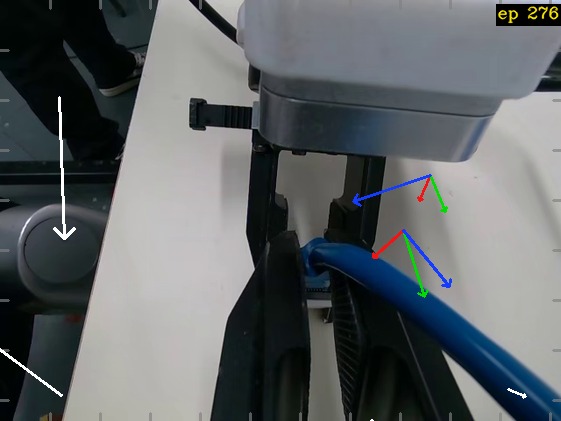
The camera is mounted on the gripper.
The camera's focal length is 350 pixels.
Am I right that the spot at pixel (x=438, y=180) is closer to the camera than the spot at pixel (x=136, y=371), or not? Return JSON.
{"answer": false}
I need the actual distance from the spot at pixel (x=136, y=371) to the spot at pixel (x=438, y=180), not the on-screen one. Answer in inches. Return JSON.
{"answer_in": 6.8}
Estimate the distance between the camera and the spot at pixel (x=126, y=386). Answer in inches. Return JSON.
{"answer_in": 5.9}
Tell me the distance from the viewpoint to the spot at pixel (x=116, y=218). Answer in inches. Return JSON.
{"answer_in": 7.0}
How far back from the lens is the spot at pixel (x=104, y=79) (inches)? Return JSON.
{"answer_in": 40.4}
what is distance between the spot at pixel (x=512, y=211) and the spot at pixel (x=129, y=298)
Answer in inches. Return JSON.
{"answer_in": 7.6}
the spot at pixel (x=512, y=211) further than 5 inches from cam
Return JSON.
{"answer": true}
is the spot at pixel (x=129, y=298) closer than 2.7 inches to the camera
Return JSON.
{"answer": false}
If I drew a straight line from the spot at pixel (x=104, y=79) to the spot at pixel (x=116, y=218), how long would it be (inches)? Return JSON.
{"answer_in": 40.7}
